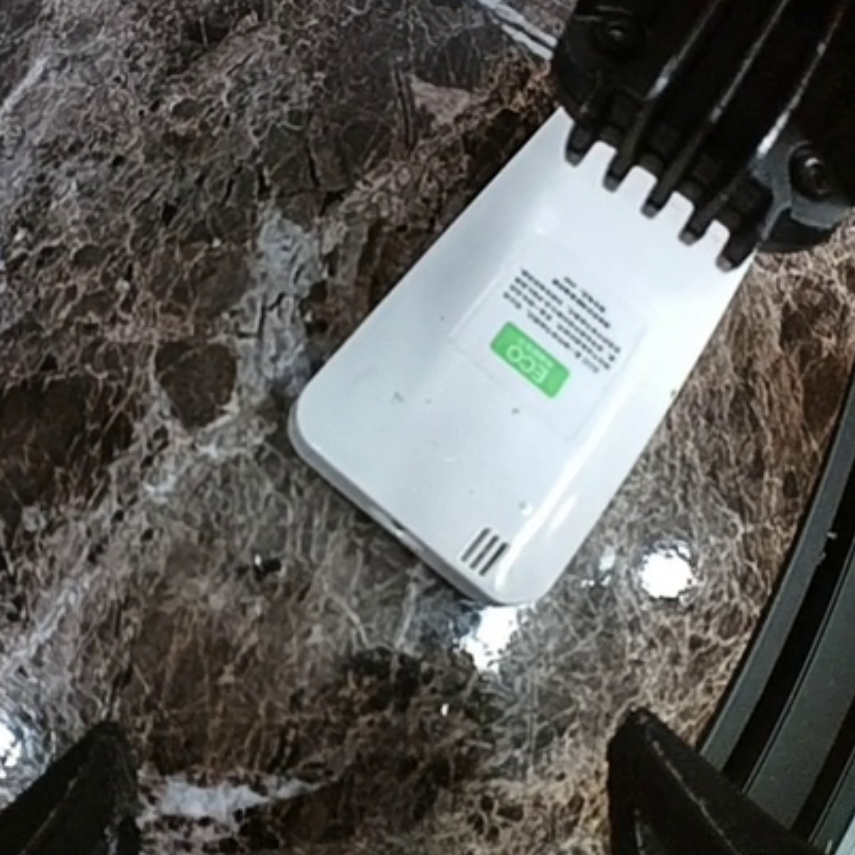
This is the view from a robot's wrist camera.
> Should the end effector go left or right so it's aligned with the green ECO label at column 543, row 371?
right
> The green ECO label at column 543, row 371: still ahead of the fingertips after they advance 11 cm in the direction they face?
no
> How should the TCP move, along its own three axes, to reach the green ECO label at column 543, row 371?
3.0 cm right / 3.6 cm up / 5.4 cm forward
